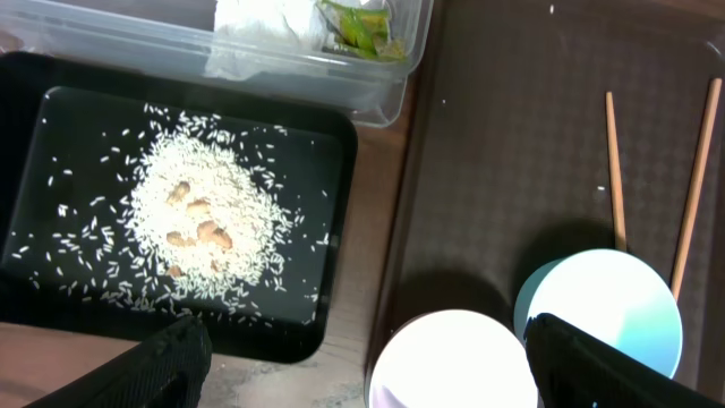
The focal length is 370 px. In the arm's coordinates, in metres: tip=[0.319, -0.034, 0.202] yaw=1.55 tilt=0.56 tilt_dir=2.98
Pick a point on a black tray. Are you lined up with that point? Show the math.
Black tray: pixel (71, 102)
Where the gripper would land: (339, 271)
Gap right in the picture ≈ -0.225 m
Gap up in the picture ≈ 0.135 m
Picture right, in the arm's axes = (cos(yaw), sin(yaw)) = (cos(1.55), sin(1.55)) = (0.021, 1.000)
Picture up, in the arm's axes = (-sin(yaw), cos(yaw)) = (-1.000, 0.021)
Move = gap right × picture right + gap up × picture up = -0.225 × (0.021, 1.000) + 0.135 × (-1.000, 0.021) = (-0.140, -0.222) m
New position = tip + move = (0.319, -0.034) + (-0.140, -0.222) = (0.179, -0.256) m
Length of the move = √((-0.140)² + (-0.222)²) = 0.262 m
Lined up (within 0.02 m)? 0.262 ≥ 0.02, so no
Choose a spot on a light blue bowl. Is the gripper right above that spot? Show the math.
Light blue bowl: pixel (597, 288)
Where the gripper would land: (339, 271)
Gap right in the picture ≈ 0.210 m
Gap up in the picture ≈ -0.012 m
Picture right, in the arm's axes = (cos(yaw), sin(yaw)) = (cos(1.55), sin(1.55)) = (0.021, 1.000)
Picture up, in the arm's axes = (-sin(yaw), cos(yaw)) = (-1.000, 0.021)
Move = gap right × picture right + gap up × picture up = 0.210 × (0.021, 1.000) + (-0.012) × (-1.000, 0.021) = (0.016, 0.210) m
New position = tip + move = (0.319, -0.034) + (0.016, 0.210) = (0.335, 0.176) m
Length of the move = √(0.016² + 0.210²) = 0.211 m
Lined up (within 0.02 m)? 0.211 ≥ 0.02, so no
